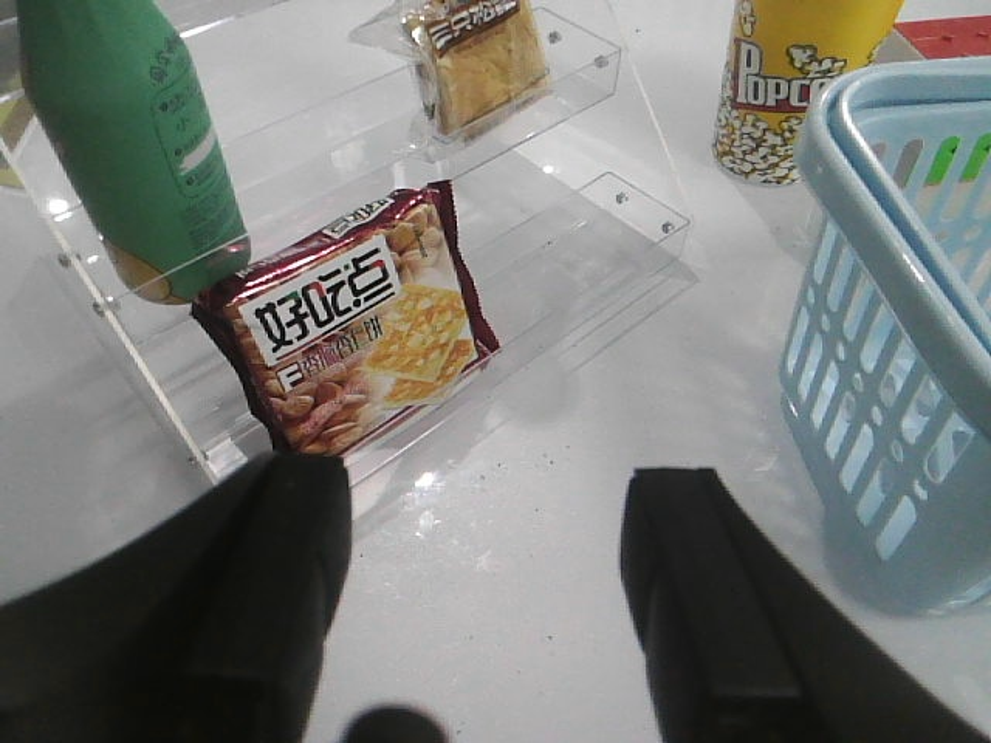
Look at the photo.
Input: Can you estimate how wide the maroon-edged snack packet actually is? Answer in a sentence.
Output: The maroon-edged snack packet measures 13.3 centimeters across.
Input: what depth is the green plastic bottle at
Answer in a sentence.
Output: Measured from the camera, the green plastic bottle is 29.3 centimeters away.
